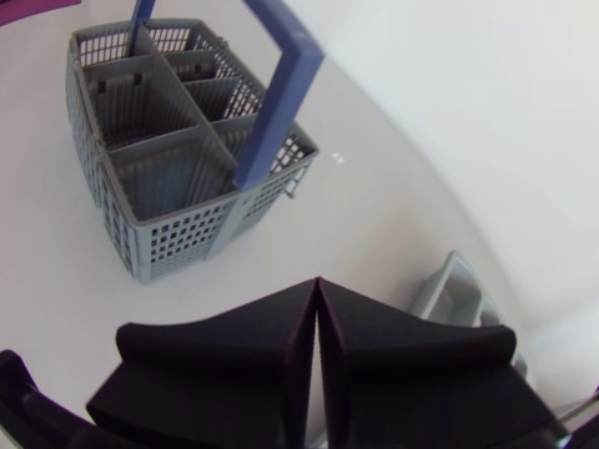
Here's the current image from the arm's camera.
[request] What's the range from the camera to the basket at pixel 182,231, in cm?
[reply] 16.9
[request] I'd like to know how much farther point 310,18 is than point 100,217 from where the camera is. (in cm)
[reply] 41.0
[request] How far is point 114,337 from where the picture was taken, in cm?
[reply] 17.8
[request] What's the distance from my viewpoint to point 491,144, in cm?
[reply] 48.1
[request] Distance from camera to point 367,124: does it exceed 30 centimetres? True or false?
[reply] true
